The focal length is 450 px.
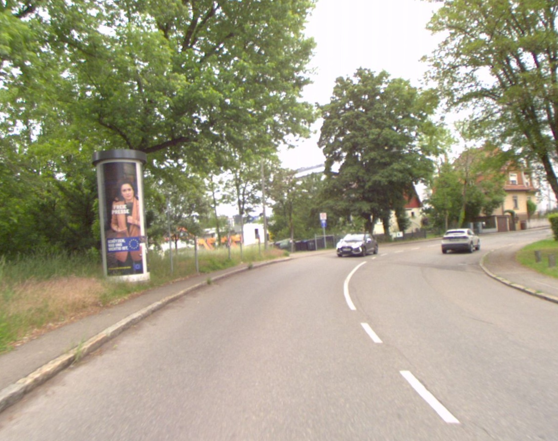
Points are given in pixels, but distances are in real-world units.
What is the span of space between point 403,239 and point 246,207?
59.9ft

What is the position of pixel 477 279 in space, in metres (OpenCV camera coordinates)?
(6.74, 2.04, 15.61)

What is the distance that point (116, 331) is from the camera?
7.31 metres

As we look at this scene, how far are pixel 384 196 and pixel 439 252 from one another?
520 inches

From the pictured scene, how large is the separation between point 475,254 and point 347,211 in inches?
820

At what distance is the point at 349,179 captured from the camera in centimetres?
4093

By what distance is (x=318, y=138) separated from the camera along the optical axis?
148 feet

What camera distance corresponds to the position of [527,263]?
60.4ft

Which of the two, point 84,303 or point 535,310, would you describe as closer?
point 84,303

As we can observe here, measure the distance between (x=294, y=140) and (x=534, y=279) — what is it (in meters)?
8.87

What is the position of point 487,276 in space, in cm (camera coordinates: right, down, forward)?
(737, 203, 1628)

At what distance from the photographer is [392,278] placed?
16.2 meters

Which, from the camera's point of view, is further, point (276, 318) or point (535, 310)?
point (535, 310)

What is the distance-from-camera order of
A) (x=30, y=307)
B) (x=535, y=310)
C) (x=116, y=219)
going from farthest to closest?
(x=116, y=219)
(x=535, y=310)
(x=30, y=307)

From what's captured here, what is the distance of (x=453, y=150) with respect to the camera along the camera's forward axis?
178ft

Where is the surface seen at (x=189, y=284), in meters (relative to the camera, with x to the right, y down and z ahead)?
(-2.92, 2.08, 14.30)

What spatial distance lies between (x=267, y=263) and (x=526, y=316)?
14.5 metres

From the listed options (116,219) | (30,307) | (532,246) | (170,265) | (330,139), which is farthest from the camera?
(330,139)

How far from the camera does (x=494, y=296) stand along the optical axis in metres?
11.9

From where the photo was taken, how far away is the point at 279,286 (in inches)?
558

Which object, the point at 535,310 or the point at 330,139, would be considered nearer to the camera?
the point at 535,310

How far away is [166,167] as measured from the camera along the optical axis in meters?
20.2

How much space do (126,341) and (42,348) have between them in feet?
4.09
